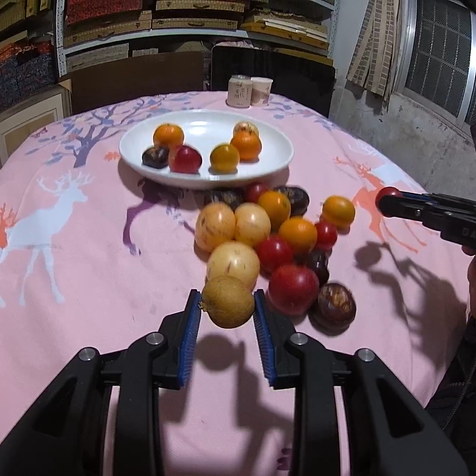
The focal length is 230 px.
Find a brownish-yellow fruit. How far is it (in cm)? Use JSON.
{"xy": [226, 300], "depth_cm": 10.4}
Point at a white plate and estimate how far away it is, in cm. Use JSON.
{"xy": [207, 129], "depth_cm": 38.1}
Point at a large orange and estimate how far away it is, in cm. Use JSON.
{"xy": [297, 230], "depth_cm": 19.2}
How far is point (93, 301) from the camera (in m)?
0.158
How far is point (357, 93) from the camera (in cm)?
121.9
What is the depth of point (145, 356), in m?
0.065
